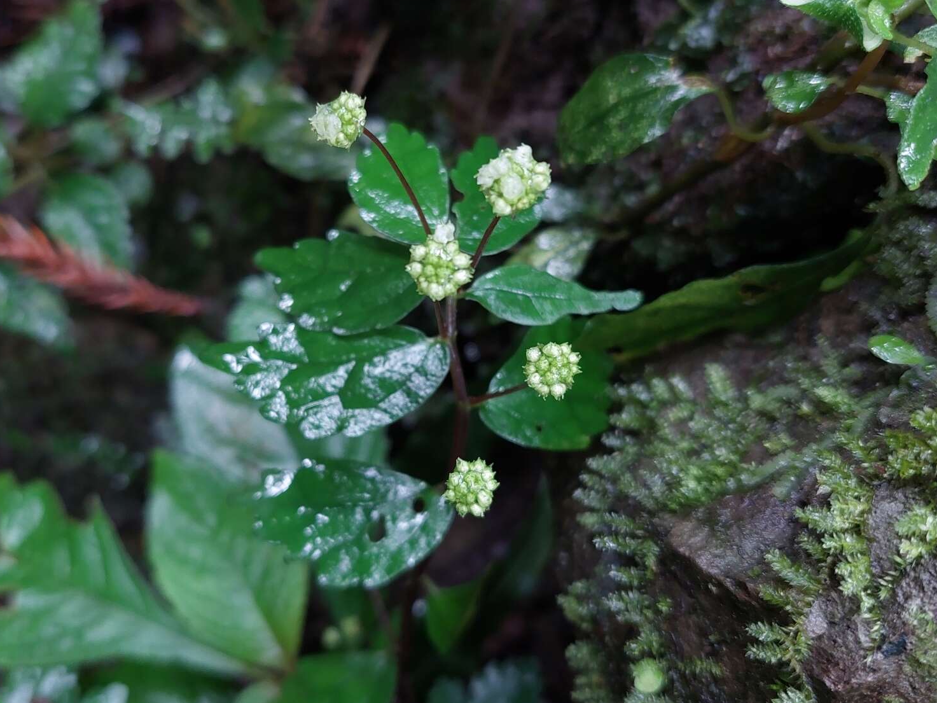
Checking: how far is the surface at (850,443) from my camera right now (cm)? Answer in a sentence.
The camera's distance to the surface at (850,443) comes out to 11.3 cm.
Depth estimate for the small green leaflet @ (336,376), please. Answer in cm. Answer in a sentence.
The z-distance from the camera to the small green leaflet @ (336,376) is 12.1 cm.
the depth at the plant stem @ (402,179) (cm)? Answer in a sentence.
From the lens, the plant stem @ (402,179) is about 10.9 cm away.
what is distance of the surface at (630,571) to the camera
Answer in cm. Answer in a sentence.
Looking through the camera, the surface at (630,571) is about 12.4 cm away.
